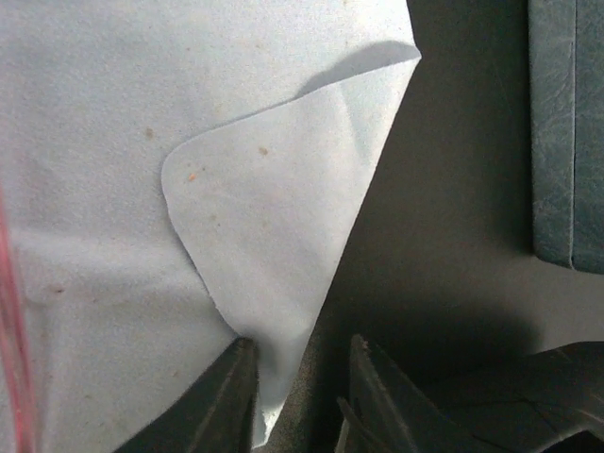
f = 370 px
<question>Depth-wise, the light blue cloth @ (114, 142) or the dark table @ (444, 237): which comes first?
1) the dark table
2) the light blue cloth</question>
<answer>2</answer>
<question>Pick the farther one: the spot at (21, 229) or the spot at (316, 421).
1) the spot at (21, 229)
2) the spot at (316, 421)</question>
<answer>2</answer>
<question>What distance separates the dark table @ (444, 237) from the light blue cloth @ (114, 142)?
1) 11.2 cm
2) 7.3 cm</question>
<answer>1</answer>
